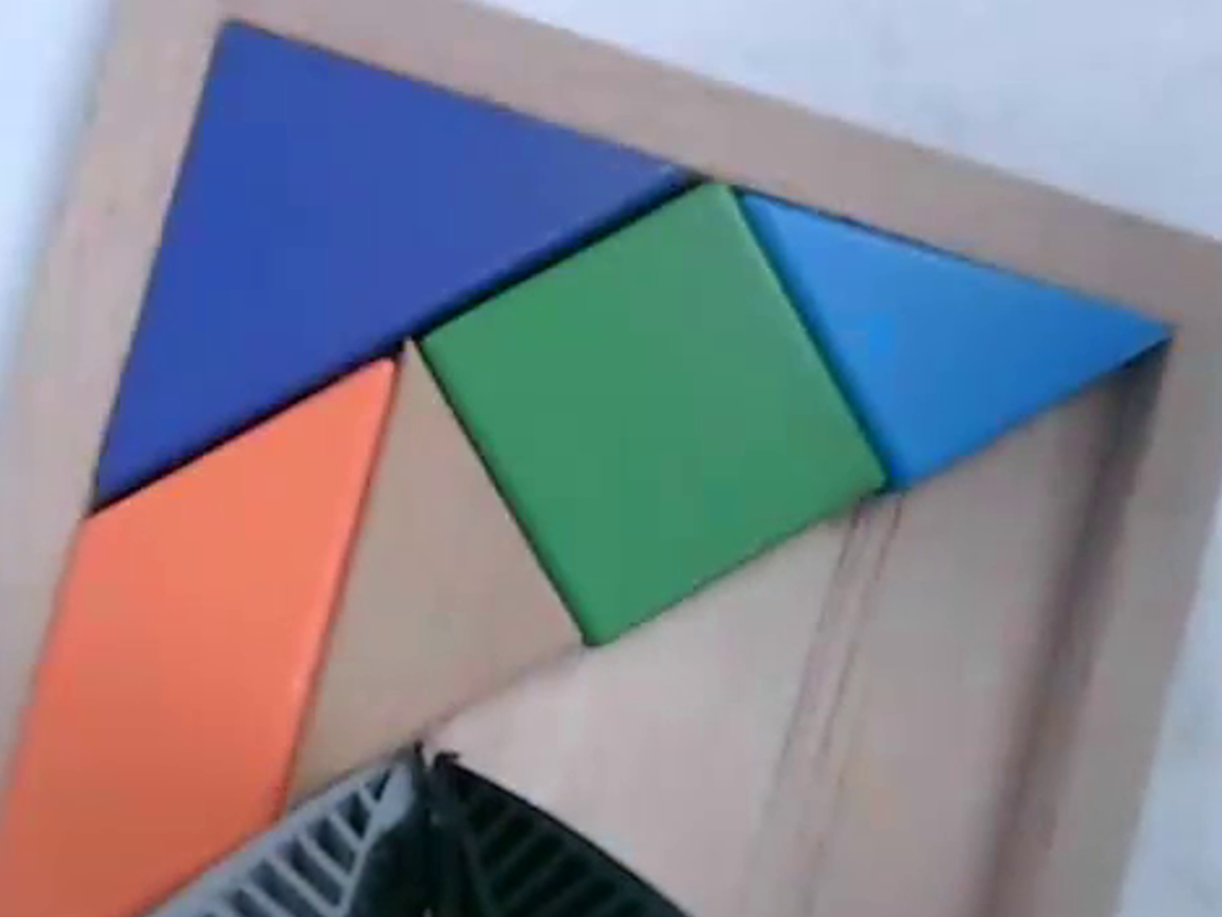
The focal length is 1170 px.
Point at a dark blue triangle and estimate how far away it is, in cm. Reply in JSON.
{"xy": [340, 233], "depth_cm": 11.7}
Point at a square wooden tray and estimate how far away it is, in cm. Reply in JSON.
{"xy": [1179, 608], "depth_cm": 13.1}
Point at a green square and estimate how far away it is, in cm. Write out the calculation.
Pixel: (650, 412)
Edges: (569, 259), (742, 565)
Span in the image = √((742 - 569)² + (565 - 259)²) = 352 px
Actual span ≈ 3.6 cm
Distance from the camera = focal length · actual span / span in the image = 1170 · 3.6 / 352 = 12.0 cm
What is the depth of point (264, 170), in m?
0.117
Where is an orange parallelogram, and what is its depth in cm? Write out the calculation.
Pixel: (170, 696)
Edges: (43, 653), (304, 726)
Span in the image = √((304 - 43)² + (726 - 653)²) = 271 px
Actual span ≈ 2.7 cm
Distance from the camera = focal length · actual span / span in the image = 1170 · 2.7 / 271 = 11.7 cm
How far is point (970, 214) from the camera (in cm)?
12.6
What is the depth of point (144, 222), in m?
0.116
